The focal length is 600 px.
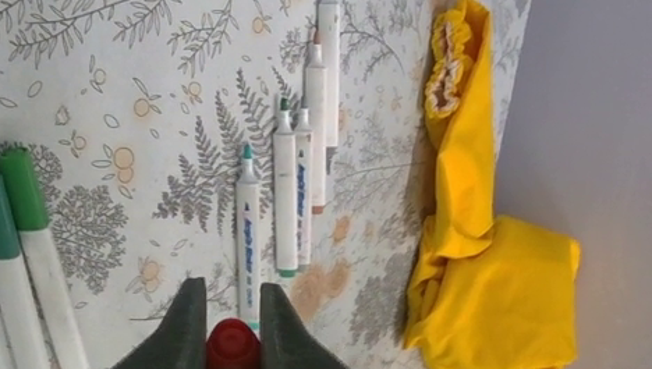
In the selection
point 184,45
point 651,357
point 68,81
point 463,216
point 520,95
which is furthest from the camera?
point 520,95

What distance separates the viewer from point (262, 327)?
0.356 ft

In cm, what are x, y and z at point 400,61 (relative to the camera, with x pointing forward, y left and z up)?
(46.6, -5.4, 9.1)

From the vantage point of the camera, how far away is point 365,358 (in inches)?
20.45

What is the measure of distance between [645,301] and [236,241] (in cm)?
53.7

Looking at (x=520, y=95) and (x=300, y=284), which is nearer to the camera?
(x=300, y=284)

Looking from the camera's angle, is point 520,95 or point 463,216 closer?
point 463,216

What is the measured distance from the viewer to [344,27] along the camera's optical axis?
0.389 m

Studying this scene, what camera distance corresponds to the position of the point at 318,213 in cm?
38.7

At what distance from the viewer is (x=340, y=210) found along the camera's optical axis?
0.431 m

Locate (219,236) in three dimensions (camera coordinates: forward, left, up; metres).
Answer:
(0.322, 0.059, -0.028)

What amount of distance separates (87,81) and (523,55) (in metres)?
0.627

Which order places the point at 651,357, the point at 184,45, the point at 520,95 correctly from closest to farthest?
the point at 184,45 < the point at 651,357 < the point at 520,95

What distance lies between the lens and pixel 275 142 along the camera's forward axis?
1.129ft

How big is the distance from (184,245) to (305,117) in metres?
0.109

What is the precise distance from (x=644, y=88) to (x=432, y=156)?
0.291m

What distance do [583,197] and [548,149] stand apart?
67mm

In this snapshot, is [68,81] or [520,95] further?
[520,95]

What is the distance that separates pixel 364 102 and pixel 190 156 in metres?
0.173

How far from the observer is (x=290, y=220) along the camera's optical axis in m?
0.360

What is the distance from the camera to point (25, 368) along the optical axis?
8.94 inches

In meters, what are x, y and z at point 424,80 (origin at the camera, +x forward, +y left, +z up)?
(0.509, -0.078, 0.085)

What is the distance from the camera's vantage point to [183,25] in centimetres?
27.3
